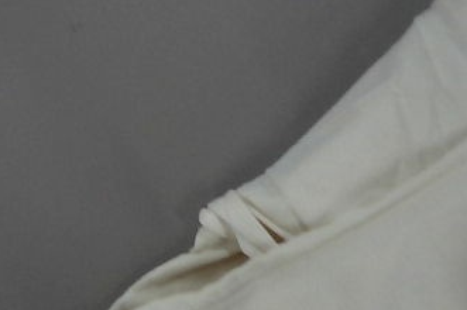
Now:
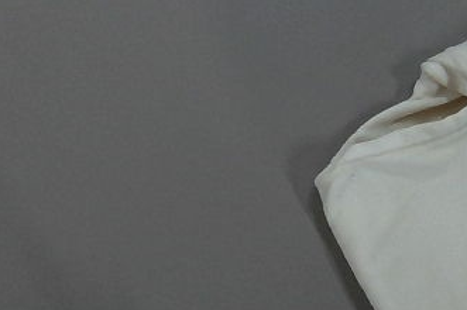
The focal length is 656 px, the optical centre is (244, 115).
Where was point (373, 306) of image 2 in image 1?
out of view
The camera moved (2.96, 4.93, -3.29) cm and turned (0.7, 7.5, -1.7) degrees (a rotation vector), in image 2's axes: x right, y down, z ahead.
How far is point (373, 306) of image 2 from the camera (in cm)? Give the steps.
Same point in image 1: out of view, so can't triangulate
Depth ≈ 25.4 cm
